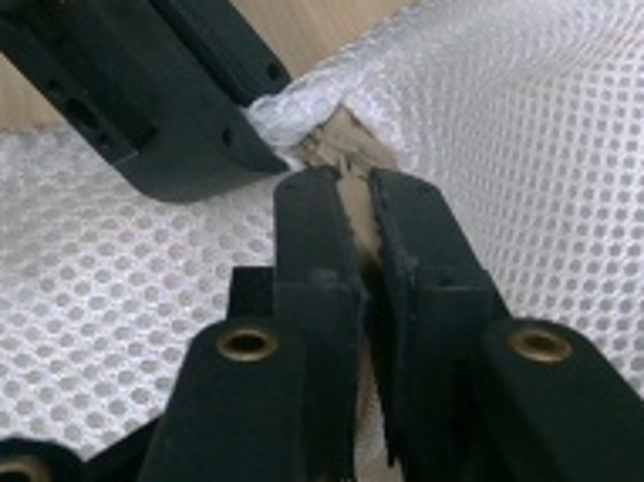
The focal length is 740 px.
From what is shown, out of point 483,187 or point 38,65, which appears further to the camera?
point 483,187

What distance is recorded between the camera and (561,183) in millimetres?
172

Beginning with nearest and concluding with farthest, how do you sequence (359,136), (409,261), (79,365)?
(409,261) < (359,136) < (79,365)

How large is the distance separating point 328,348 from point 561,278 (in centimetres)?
11.1

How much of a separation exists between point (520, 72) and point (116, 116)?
0.100 metres

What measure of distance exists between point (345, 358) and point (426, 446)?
1.3 centimetres

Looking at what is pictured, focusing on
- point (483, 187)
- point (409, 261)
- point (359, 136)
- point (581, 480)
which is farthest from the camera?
point (483, 187)

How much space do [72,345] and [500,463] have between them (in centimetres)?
8.8

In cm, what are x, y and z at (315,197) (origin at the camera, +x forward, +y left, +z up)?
(8.9, 0.1, 0.5)

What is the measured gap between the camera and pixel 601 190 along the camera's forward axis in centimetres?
17.3

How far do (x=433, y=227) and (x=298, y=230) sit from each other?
15mm

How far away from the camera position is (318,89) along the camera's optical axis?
98mm

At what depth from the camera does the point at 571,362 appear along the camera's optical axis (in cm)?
6.8

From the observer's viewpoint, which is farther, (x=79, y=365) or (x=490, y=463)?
(x=79, y=365)

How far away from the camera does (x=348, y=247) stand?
3.02 inches

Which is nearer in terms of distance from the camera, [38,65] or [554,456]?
[554,456]

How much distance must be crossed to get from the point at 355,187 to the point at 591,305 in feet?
0.300

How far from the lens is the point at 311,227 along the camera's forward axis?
81 millimetres

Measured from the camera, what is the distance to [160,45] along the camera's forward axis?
99 millimetres

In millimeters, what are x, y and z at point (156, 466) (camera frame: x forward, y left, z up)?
(54, 12, -16)

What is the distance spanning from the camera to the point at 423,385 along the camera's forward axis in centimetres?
7.5

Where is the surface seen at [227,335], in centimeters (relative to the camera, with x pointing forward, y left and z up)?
(6.8, 0.9, -0.9)

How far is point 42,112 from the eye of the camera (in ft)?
0.669
